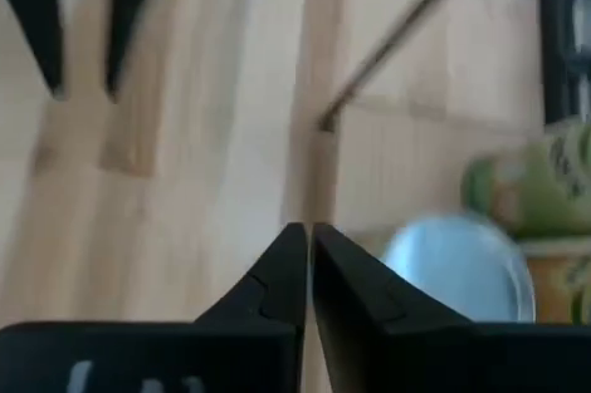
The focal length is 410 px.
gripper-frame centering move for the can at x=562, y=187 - 132 mm right, 20 mm down
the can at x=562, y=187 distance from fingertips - 160 mm
